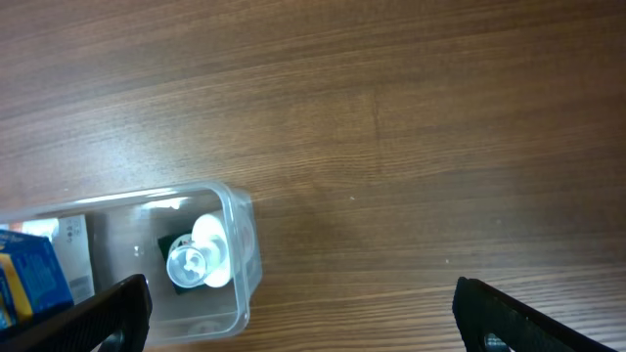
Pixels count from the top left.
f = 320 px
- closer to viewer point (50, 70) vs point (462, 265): point (462, 265)
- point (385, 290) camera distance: 13.5 in
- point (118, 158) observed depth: 14.9 in
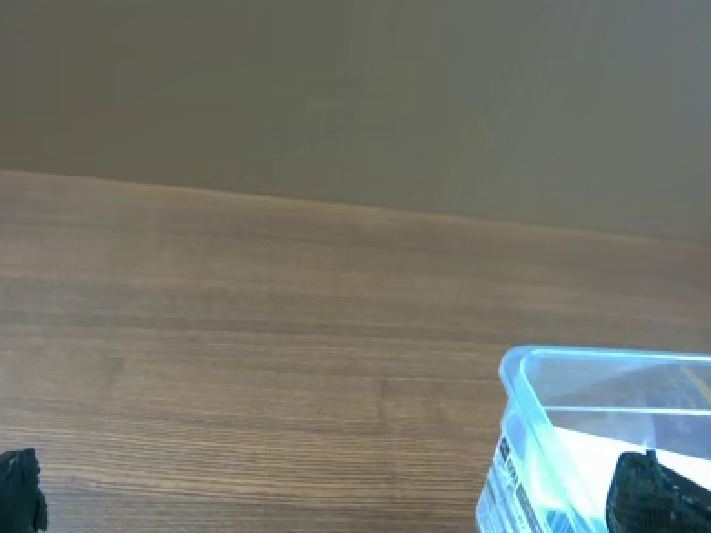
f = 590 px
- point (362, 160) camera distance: 23.9 in
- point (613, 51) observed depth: 22.3 in
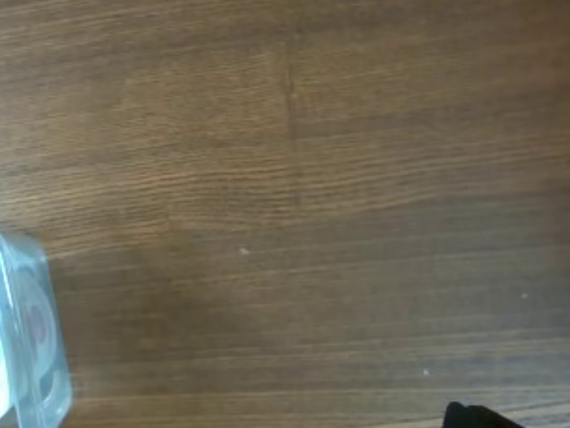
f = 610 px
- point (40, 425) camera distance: 10.0 in
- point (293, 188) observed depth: 13.9 in
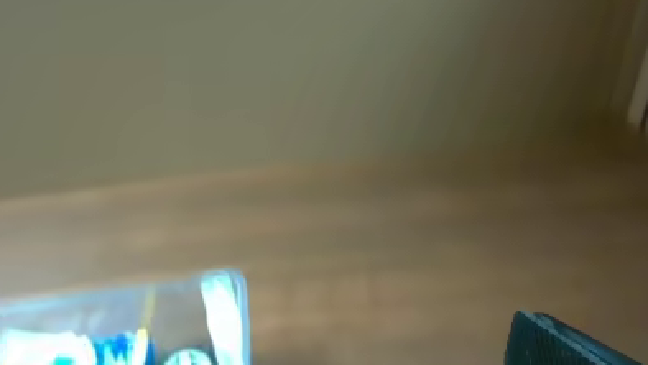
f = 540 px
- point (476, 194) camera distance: 32.5 in
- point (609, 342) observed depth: 23.9 in
